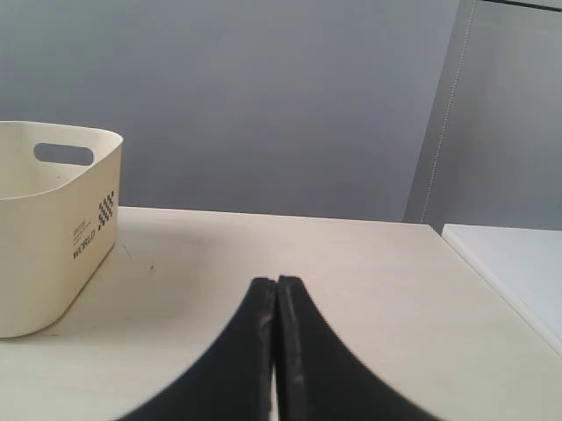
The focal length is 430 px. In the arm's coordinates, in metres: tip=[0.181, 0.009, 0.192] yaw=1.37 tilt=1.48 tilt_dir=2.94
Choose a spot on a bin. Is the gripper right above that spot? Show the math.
Bin: pixel (49, 224)
Where the gripper would land: below the image
Offset right in the image ≈ -0.185 m
Offset up in the image ≈ 0.233 m
Image right, in the arm's axes = (cos(yaw), sin(yaw)) = (cos(1.37), sin(1.37)) = (0.199, 0.980)
Image up, in the arm's axes = (-sin(yaw), cos(yaw)) = (-0.980, 0.199)
Move = offset right · image right + offset up · image up = -0.185 · (0.199, 0.980) + 0.233 · (-0.980, 0.199) = (-0.265, -0.135) m
New position = tip + move = (0.181, 0.009) + (-0.265, -0.135) = (-0.084, -0.126) m
Length of the move = √((-0.265)² + (-0.135)²) = 0.297 m
Lined up (within 0.02 m)? 0.297 ≥ 0.02, so no
